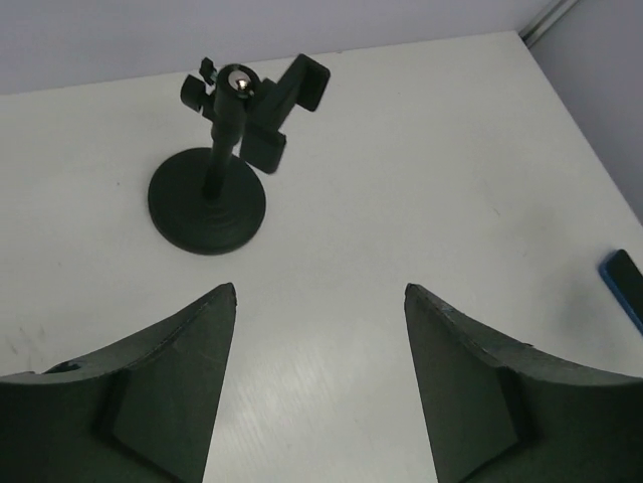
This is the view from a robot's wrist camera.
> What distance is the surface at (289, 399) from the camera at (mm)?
Approx. 356 millimeters
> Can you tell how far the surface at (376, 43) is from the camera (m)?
Approx. 0.555 meters
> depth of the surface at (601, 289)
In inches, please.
Approx. 22.0 inches
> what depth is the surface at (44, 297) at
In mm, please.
Approx. 316 millimeters
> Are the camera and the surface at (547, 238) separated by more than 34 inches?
No
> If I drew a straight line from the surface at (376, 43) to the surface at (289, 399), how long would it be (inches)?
Approx. 19.0 inches
